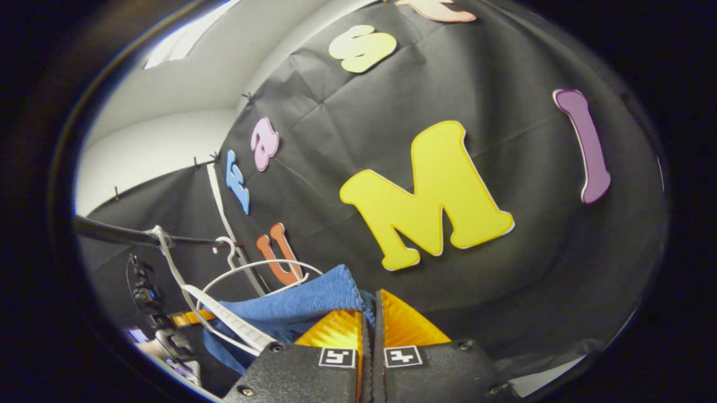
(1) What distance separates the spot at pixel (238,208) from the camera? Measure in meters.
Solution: roughly 0.953 m
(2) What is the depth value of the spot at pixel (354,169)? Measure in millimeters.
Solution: roughly 514 mm
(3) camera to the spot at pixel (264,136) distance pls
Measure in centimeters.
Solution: roughly 73.4 cm
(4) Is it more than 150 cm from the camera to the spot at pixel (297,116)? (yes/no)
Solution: no
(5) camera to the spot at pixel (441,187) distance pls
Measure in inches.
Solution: roughly 15.4 in
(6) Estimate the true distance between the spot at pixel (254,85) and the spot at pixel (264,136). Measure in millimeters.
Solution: roughly 1220 mm
